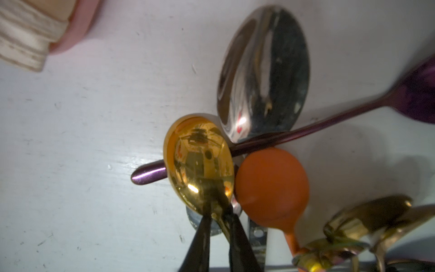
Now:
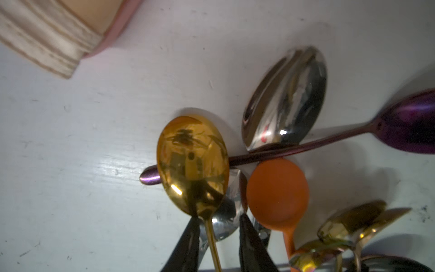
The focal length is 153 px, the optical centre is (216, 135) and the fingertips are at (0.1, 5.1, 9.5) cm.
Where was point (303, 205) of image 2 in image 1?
[304, 200]
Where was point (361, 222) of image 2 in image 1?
[382, 220]
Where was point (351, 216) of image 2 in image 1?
[369, 213]
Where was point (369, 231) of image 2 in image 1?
[393, 232]
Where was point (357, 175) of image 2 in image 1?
[376, 165]
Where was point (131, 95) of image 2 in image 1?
[114, 87]
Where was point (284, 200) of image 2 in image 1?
[278, 194]
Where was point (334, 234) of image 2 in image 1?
[346, 234]
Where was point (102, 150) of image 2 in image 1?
[94, 145]
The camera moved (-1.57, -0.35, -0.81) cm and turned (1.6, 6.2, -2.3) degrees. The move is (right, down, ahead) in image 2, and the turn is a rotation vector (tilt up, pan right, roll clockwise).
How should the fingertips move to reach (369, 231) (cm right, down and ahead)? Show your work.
Same point in image 1: (393, 232)
Lens distortion: small, but non-square pixels can throw off triangulation
Estimated depth: about 9.6 cm
Right of the camera: about 9.7 cm
Down from the camera: about 5.7 cm
From the fingertips = (right, down, depth) - fingertips = (9.7, 5.7, 9.6) - (0.1, 5.1, 9.5) = (9.6, 0.6, 0.1) cm
Would the fingertips close on that exact spot? no
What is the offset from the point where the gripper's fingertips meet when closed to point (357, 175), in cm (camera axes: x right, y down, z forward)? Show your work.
Same point in image 1: (376, 165)
Lens distortion: small
Without the rotation = (376, 165) rotated by (-1.6, -6.2, 2.3) degrees = (344, 172)
Disparity in x = 344 - 357 = -13 px
Pixels from centre = 344 - 216 = 128 px
Depth = (focal length * move right - pixels from centre * move ahead) / disparity = (153 * (-1.57) - 128 * (-0.81)) / (-13) = (-240.21 - (-103.68)) / (-13) = -136.53 / (-13) = 10.5 cm
Right of the camera = (x - centre x) * depth / focal length = (357 - 216) * 10.5 / 153 = 9.7 cm
Down from the camera = (y - centre y) * depth / focal length = (175 - 135) * 10.5 / 153 = 2.7 cm
From the fingertips = (right, down, depth) - fingertips = (9.7, 2.7, 10.5) - (0.1, 5.1, 9.5) = (9.6, -2.4, 1.0) cm
Would the fingertips close on that exact spot? no
